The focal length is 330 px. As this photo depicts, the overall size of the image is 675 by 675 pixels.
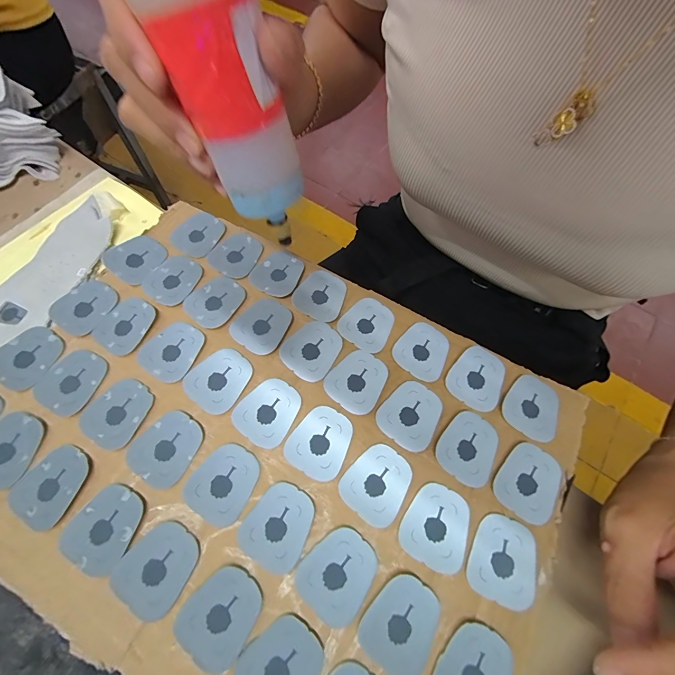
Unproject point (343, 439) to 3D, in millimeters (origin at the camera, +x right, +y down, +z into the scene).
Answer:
(3, 60, 195)

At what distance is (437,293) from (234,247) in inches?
7.54

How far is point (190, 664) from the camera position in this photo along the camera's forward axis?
0.507 ft

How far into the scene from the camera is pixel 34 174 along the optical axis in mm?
316

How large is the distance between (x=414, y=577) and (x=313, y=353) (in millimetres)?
132

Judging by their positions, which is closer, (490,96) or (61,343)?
(490,96)

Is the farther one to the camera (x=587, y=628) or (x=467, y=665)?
(x=587, y=628)

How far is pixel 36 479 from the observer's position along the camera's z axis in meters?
0.182

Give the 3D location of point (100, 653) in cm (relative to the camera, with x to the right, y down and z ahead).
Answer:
(-11.1, 14.8, 15.6)

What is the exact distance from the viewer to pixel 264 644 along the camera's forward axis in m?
0.157

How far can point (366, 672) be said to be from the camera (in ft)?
0.503

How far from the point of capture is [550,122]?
0.541 ft

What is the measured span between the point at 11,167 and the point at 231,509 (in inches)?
14.53

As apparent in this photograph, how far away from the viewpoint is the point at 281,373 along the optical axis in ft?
0.697

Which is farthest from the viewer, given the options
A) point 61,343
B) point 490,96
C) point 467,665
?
point 61,343

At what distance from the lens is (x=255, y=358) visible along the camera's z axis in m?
0.215

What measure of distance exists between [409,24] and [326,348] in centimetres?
19.5

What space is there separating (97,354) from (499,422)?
25.5cm

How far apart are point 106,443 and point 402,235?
0.316 metres

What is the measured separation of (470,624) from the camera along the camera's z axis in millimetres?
159

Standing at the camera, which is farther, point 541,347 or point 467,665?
point 541,347

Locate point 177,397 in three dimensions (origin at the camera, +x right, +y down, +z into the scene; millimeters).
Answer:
(-98, 37, 203)

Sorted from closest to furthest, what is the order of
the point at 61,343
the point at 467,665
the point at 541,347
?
the point at 467,665 → the point at 61,343 → the point at 541,347
